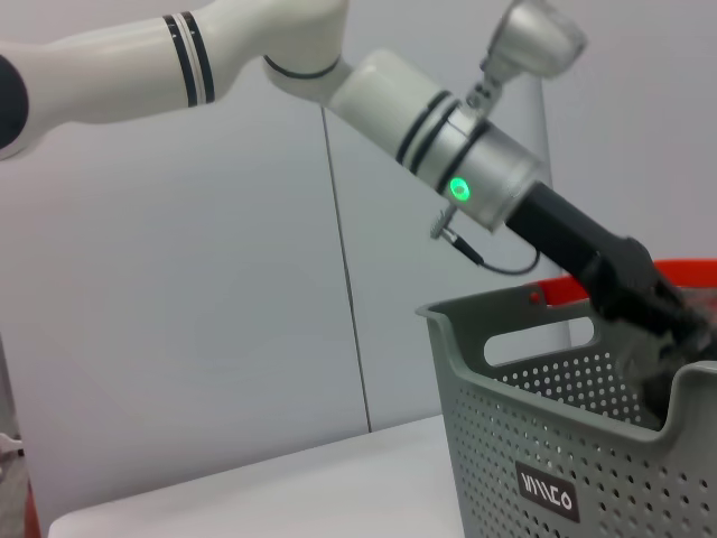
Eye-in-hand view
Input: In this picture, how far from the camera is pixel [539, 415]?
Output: around 38.1 cm
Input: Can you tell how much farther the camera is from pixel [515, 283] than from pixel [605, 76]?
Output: around 15.9 cm
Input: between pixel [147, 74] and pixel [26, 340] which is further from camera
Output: pixel [26, 340]
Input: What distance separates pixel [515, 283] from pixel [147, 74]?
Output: around 61.4 cm
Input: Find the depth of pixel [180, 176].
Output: around 81.2 cm
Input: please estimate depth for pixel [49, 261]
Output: around 78.4 cm
